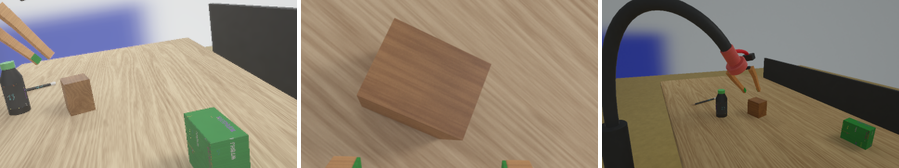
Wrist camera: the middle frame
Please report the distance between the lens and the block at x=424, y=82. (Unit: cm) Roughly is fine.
18

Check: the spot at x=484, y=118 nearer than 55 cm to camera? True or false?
True

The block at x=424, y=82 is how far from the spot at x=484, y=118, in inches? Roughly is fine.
4

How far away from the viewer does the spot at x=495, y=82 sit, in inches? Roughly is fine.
10

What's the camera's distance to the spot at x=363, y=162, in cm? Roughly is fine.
23

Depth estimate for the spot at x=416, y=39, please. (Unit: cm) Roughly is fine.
18

